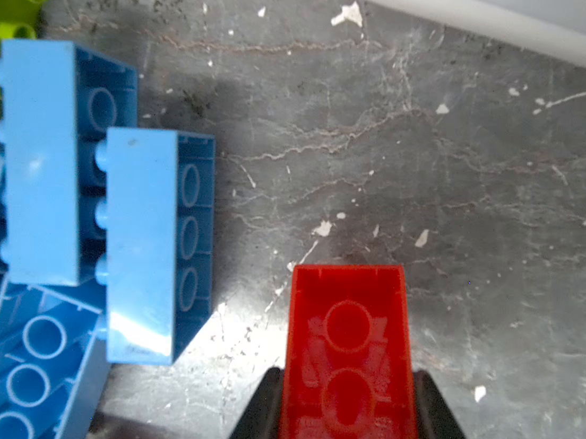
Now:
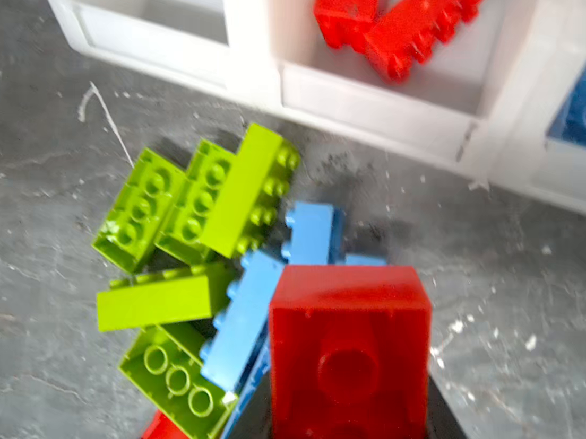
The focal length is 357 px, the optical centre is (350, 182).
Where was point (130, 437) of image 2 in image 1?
out of view
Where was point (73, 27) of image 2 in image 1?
out of view
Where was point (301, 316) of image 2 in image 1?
moved
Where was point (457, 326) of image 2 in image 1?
[324, 228]
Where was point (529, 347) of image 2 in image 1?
[419, 244]
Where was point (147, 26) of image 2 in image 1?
out of view
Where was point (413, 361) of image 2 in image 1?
moved
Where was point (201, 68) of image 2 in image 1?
out of view
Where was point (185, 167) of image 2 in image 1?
out of view
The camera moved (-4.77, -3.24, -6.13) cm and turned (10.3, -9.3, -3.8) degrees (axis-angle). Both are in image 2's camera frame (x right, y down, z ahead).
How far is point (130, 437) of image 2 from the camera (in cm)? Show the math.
Same point in image 1: out of view, so can't triangulate
Estimated depth ≈ 20.9 cm
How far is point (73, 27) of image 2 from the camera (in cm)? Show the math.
Same point in image 1: out of view, so can't triangulate
Estimated depth ≈ 19.6 cm
